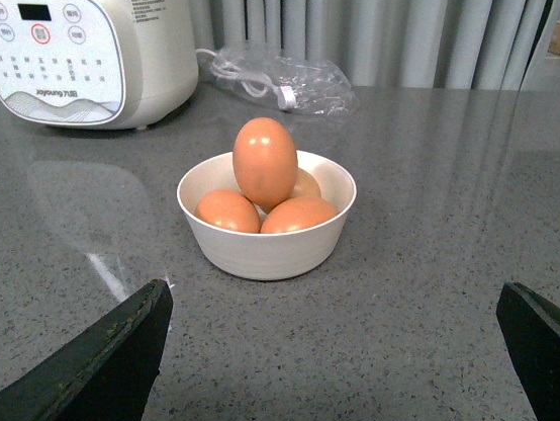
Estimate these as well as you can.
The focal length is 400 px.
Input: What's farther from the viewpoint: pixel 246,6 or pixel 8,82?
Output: pixel 246,6
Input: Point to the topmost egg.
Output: 265,162
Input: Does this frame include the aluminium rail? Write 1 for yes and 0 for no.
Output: 0
